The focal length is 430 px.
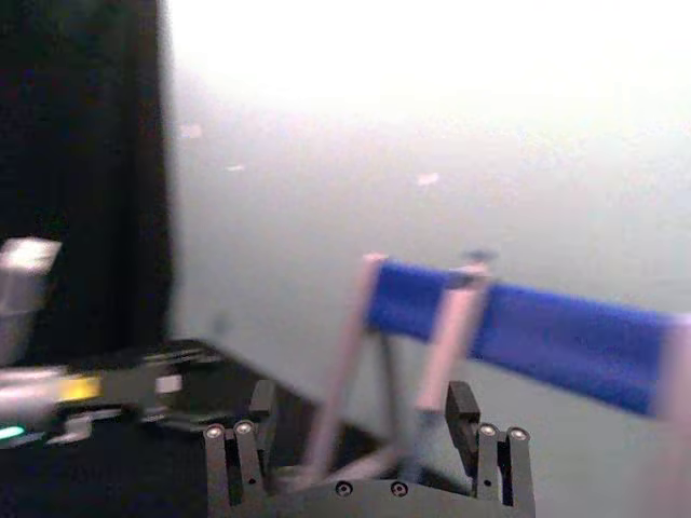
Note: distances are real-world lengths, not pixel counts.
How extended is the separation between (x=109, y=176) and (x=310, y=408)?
673 mm

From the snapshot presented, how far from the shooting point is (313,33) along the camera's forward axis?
0.646 meters

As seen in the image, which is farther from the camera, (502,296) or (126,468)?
(126,468)

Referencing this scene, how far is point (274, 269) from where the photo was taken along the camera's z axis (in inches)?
29.62

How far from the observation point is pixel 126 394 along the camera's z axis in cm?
39.2

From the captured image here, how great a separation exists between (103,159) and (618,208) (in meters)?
0.948

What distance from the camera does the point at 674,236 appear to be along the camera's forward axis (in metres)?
0.355

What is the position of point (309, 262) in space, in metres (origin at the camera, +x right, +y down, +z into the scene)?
(-0.054, 0.006, 0.687)

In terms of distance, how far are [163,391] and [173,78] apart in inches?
31.80

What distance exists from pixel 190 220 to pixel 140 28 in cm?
43.4

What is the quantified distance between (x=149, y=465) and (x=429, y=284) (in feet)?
1.276

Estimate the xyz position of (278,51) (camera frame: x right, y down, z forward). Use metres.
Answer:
(-0.109, -0.349, 0.708)

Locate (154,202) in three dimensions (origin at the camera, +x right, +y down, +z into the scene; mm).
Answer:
(-428, -130, 963)

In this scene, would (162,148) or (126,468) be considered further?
(162,148)

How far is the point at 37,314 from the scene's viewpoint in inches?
33.79

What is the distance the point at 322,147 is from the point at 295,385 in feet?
1.317

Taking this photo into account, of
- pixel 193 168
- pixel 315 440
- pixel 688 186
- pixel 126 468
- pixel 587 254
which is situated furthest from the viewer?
pixel 193 168

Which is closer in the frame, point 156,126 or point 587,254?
point 587,254

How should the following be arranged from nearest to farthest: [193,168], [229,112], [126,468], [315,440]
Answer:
1. [315,440]
2. [126,468]
3. [229,112]
4. [193,168]

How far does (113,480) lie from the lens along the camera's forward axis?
0.465 m

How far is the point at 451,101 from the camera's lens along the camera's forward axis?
0.491 metres

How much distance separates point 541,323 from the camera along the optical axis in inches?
12.83

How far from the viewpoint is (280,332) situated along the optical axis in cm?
75.5
